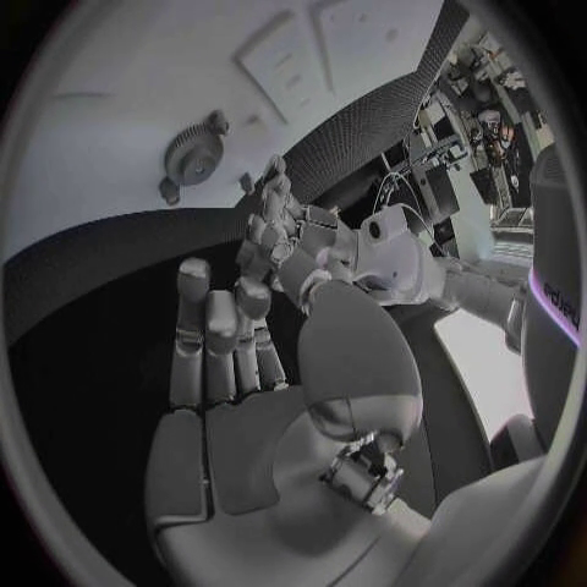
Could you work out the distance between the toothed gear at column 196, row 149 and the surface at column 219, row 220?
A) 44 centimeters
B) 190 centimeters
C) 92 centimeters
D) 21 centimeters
D)
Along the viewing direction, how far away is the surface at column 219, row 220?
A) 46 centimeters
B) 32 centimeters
B)
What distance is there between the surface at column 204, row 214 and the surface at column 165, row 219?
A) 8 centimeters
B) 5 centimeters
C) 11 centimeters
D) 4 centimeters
A)
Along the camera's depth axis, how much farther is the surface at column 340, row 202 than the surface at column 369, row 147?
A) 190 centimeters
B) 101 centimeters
B)
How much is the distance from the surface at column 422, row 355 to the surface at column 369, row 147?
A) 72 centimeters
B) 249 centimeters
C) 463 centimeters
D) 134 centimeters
B)
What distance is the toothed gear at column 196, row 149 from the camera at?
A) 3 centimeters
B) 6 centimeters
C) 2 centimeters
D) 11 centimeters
D)
